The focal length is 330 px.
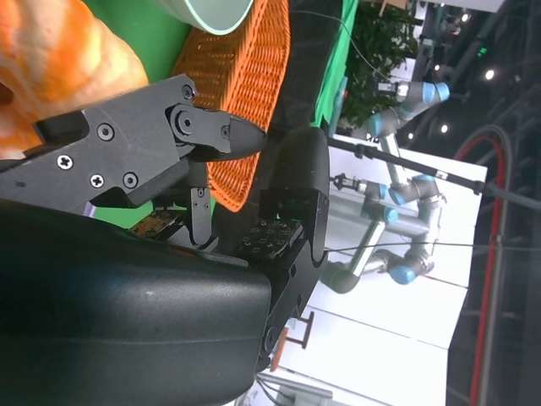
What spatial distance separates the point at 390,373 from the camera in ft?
6.30

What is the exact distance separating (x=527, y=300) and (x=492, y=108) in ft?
11.16

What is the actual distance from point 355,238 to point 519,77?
183.41 inches

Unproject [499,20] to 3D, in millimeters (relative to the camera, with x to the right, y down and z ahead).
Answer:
(3638, -2936, 5276)

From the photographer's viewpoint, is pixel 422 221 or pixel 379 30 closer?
pixel 422 221

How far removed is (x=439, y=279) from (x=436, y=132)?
15.230 feet

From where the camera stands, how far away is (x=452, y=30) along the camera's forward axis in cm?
544.7

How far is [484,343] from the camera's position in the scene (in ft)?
13.62

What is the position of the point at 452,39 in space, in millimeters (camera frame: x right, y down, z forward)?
(2995, -2735, 5472)

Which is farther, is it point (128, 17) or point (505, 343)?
point (505, 343)

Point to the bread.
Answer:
(59, 68)

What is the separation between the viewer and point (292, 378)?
77.05 inches

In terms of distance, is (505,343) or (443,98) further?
(505,343)

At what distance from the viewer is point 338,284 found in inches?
61.02

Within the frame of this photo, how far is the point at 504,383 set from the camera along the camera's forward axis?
379.3 cm

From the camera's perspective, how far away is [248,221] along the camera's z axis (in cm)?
93.3

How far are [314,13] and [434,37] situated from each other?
220.25 inches

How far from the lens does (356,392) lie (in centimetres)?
189.8
